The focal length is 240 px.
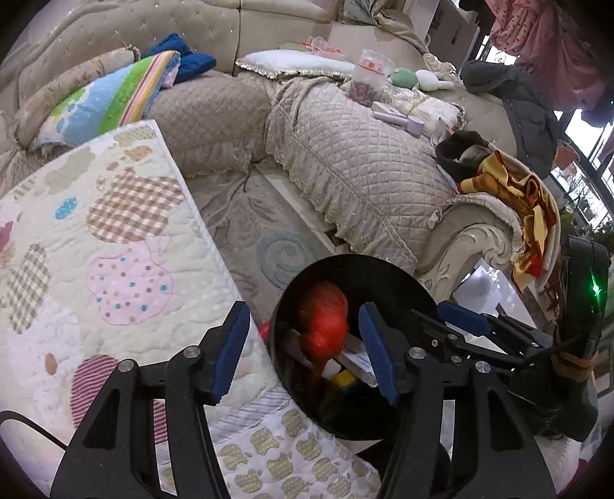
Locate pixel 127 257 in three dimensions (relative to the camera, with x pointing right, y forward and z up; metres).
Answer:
(-0.169, 0.182, -0.006)

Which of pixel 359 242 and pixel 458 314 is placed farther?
pixel 359 242

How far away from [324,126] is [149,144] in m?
0.632

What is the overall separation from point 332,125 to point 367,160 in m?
0.207

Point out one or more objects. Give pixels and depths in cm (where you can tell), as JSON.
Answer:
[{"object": "red mesh bag", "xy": [324, 318]}, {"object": "black round trash bin", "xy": [403, 284], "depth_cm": 27.2}, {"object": "beige quilted corner sofa", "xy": [345, 153], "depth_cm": 71.2}]

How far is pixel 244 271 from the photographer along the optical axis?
0.758 m

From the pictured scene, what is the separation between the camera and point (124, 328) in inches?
5.72

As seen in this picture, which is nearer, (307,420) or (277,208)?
(307,420)

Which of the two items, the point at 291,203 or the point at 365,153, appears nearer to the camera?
the point at 365,153

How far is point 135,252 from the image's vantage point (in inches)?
7.35

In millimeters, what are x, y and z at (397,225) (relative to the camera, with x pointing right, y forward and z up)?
(257, 611, 70)

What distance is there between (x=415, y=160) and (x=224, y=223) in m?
0.699

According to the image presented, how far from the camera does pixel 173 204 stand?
233 millimetres

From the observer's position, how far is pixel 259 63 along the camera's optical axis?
100.5 centimetres

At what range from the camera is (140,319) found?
6.06 inches

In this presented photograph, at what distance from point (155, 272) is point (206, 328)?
7.1 cm

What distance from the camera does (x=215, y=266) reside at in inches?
8.13

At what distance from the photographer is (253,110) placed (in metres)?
0.871
